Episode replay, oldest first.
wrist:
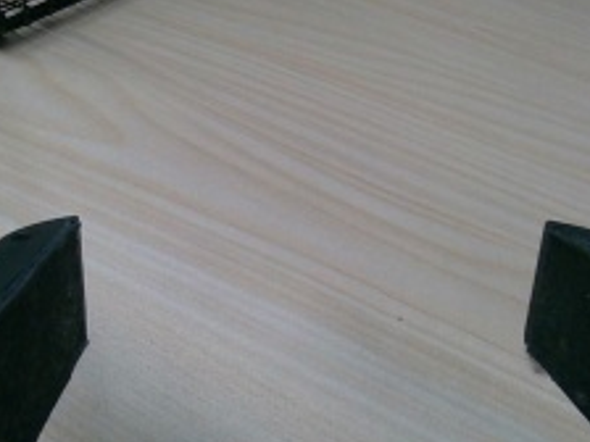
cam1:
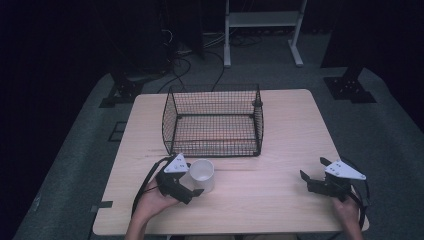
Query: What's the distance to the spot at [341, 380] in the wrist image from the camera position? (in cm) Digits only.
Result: 14
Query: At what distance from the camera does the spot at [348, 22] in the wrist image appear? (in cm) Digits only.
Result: 28
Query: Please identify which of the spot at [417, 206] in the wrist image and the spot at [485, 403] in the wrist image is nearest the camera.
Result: spot at [485, 403] in the wrist image
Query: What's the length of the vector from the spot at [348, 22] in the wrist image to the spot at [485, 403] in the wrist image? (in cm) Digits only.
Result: 20
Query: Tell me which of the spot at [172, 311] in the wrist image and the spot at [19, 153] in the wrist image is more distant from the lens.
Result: spot at [19, 153] in the wrist image
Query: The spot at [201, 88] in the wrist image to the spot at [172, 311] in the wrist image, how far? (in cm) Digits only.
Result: 10
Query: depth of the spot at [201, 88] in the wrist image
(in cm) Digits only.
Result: 21
